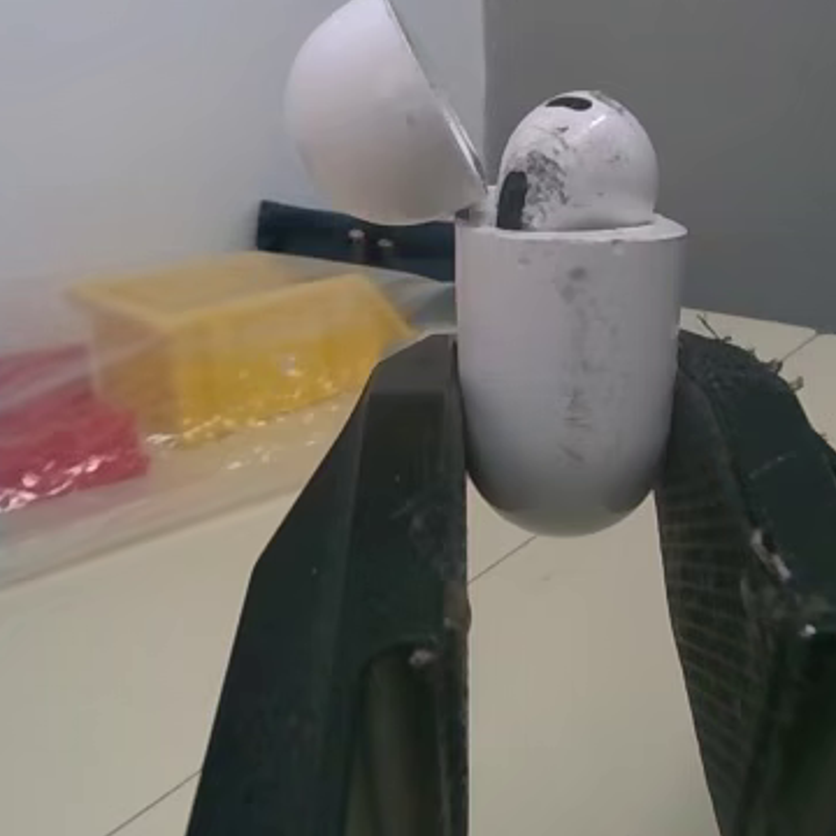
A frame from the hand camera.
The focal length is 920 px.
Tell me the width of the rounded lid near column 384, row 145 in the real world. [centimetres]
1.2
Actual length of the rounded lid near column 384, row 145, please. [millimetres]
19
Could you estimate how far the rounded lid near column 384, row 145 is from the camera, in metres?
0.074
